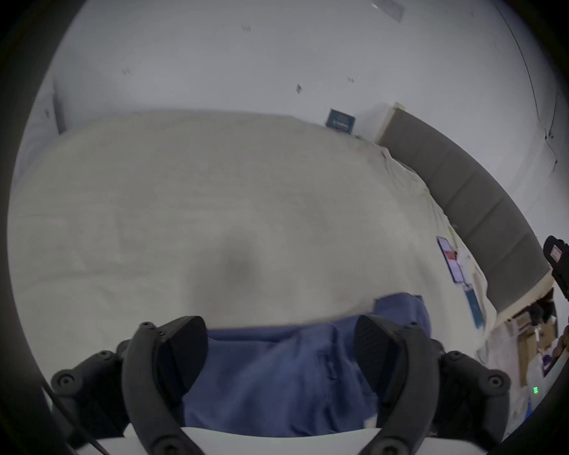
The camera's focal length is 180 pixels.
In this picture, how far from the camera is point (150, 117)? Answer in mm. Answer in JSON.
=> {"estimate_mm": 579}
In this picture, how far from the camera is point (186, 276)? Answer in mm. Answer in JSON.
=> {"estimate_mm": 221}
In this picture, how far from the camera is point (272, 100)? Answer in mm. Answer in JSON.
=> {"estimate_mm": 828}
In this picture, how far from the camera is point (392, 337)? Answer in mm. Answer in JSON.
=> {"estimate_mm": 59}
In this picture, how far from the camera is point (181, 323)? Answer in mm. Answer in JSON.
=> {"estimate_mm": 72}
In this picture, how far from the camera is point (202, 240)? Answer in mm. Answer in JSON.
=> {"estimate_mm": 264}
I'd like the distance from the camera to point (374, 209). Answer in mm. Answer in JSON.
=> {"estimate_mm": 451}
Straight-line distance, point (392, 337) to point (181, 323)? Answer in mm. Answer in JSON.
=> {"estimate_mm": 100}
